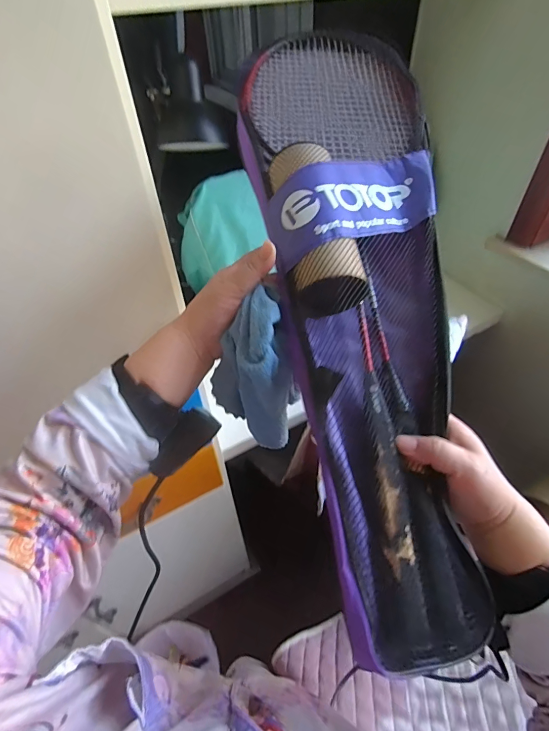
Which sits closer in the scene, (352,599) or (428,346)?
(352,599)

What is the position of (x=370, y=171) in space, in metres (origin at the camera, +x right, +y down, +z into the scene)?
(0.094, -0.192, 0.369)

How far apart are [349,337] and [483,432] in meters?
1.01

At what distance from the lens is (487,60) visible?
843mm

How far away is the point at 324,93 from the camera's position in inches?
17.67

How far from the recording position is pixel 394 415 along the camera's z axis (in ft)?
1.04

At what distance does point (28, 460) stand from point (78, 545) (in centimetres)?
7.7

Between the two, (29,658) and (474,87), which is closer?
(29,658)

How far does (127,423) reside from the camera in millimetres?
308

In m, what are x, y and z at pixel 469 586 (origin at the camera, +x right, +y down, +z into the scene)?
(0.145, 0.164, 0.288)

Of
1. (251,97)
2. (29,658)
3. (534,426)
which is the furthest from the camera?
(534,426)

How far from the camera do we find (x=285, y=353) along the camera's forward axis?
31.9 centimetres

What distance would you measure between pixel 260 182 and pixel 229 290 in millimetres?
133

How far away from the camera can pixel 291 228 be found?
12.91 inches

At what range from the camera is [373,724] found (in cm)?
66.2

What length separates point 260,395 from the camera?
0.34 meters

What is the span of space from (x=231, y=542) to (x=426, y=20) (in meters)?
1.45

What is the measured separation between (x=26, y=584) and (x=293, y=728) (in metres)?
0.21

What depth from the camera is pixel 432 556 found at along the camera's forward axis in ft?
0.95

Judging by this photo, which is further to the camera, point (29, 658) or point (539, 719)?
point (539, 719)

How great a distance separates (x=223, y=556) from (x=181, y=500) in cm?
47.4

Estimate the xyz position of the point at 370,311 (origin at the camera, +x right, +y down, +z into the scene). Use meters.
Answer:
(0.091, -0.052, 0.357)

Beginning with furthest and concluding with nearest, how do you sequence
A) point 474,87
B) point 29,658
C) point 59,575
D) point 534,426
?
1. point 534,426
2. point 474,87
3. point 59,575
4. point 29,658
